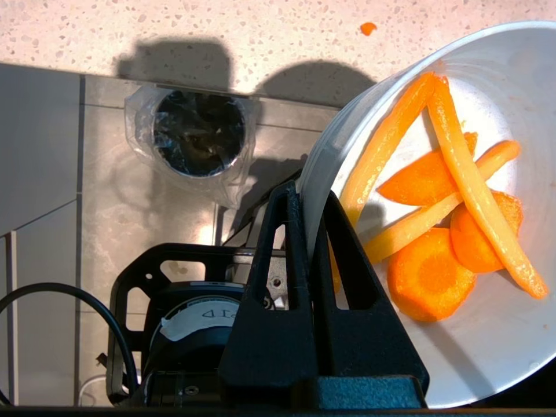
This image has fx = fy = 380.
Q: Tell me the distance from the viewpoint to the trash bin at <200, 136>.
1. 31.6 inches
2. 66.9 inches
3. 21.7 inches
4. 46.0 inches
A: 1.
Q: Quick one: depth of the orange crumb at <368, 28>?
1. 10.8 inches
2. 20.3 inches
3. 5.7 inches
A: 1.
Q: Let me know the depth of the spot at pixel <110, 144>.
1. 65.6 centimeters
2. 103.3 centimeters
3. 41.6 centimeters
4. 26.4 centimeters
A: 2.
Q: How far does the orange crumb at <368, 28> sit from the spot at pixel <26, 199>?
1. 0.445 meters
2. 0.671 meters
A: 2.
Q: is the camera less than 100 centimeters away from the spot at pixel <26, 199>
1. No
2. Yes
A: 2.
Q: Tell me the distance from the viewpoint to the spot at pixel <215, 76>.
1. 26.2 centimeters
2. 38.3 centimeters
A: 1.
